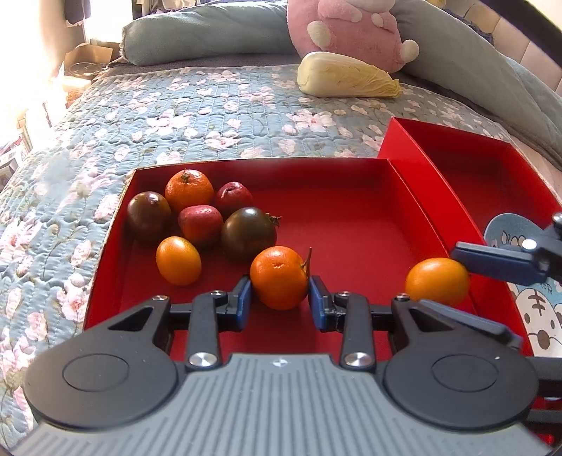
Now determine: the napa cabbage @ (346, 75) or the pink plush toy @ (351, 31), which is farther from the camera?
pink plush toy
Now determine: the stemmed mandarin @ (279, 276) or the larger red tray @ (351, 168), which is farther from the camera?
larger red tray
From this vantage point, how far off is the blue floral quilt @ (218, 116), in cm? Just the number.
33.6
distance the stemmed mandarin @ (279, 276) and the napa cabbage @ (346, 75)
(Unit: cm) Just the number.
38.5
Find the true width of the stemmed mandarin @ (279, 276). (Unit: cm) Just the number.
3.3
